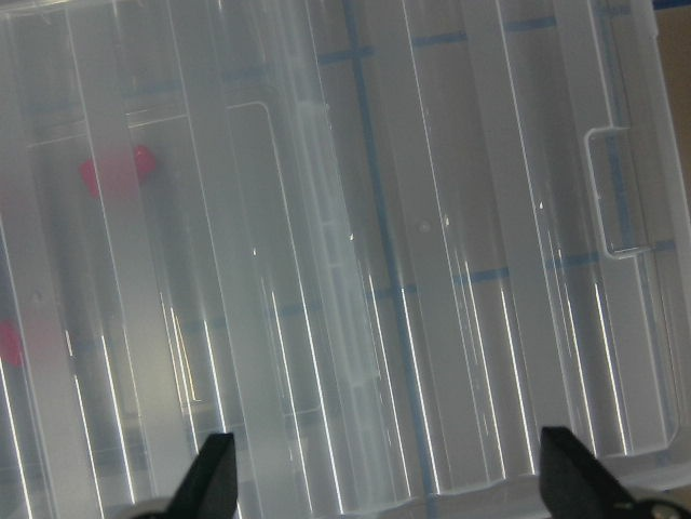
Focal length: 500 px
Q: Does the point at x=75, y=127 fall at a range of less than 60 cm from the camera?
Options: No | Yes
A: Yes
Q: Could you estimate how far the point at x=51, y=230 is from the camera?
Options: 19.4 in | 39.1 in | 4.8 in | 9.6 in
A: 19.4 in
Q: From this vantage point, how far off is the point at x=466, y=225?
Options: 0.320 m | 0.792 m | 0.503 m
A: 0.503 m
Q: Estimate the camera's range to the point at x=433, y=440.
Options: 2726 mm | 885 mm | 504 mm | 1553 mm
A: 504 mm
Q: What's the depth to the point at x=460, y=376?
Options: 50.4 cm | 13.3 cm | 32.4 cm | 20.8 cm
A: 50.4 cm
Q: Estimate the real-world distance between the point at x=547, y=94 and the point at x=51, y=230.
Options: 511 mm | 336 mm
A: 511 mm
